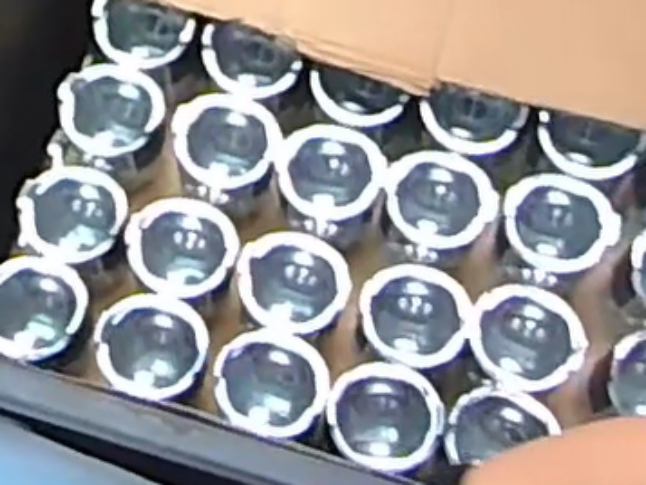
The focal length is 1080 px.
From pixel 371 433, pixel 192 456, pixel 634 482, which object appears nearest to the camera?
pixel 634 482

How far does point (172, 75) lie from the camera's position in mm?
957

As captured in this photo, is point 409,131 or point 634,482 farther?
point 409,131

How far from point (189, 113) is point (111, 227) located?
114 millimetres

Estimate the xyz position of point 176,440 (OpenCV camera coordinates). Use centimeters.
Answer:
(-8.2, 11.1, 59.8)

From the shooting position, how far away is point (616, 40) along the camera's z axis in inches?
37.72

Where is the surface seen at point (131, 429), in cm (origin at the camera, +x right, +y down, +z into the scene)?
(-10.8, 10.6, 60.2)

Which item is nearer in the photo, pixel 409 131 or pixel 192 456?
pixel 192 456

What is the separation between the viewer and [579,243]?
3.003 feet

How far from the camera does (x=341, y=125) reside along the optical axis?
0.907m

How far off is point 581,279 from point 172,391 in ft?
1.183

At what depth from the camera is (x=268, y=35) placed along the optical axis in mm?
926

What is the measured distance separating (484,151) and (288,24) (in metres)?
0.197

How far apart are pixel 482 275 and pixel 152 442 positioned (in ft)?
1.422

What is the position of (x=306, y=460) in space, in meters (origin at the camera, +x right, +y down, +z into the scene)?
(-0.009, 0.122, 0.601)

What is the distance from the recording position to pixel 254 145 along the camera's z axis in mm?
933

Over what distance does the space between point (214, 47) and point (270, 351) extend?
11.40 inches

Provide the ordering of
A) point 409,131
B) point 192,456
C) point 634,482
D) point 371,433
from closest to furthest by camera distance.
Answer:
point 634,482 < point 192,456 < point 371,433 < point 409,131

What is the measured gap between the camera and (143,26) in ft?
3.142

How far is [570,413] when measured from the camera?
938 mm

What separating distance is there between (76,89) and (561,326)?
1.447 ft

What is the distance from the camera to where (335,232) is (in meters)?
0.920
